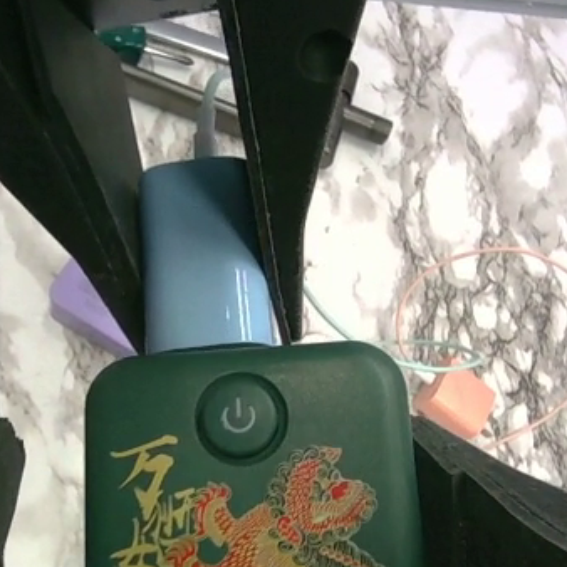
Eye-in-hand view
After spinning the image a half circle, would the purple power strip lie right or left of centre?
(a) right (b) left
a
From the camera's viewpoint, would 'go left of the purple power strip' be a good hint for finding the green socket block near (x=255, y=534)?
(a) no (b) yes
a
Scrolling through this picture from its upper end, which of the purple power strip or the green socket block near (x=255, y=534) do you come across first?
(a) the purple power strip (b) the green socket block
a
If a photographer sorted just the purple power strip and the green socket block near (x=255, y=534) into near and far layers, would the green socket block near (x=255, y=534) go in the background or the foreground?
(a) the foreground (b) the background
a
